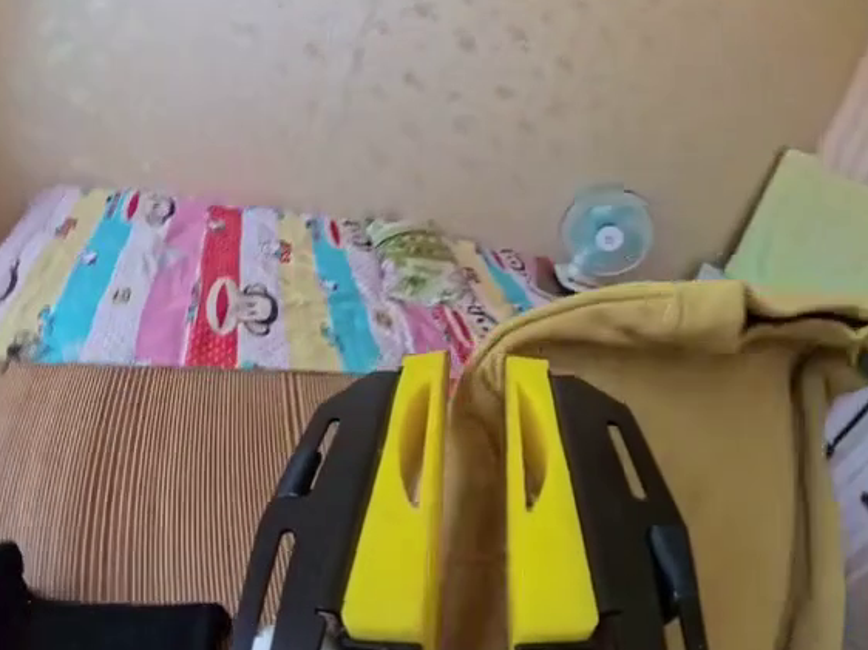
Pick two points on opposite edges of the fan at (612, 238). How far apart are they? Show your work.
True size ≈ 38.1 cm
Endpoints: (562, 238), (652, 238)
Size in pixels = 652 - 562 = 90 px
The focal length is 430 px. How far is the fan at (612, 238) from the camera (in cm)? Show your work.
Distance = focal length · true size / size in pixels = 430 · 38.1 / 90 = 182.0 cm
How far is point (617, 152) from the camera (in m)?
1.802
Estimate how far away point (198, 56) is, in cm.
102.3
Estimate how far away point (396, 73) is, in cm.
131.4
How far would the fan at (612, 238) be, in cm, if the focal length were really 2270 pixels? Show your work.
Distance = focal length · true size / size in pixels = 2270 · 38.1 / 90 = 961.0 cm
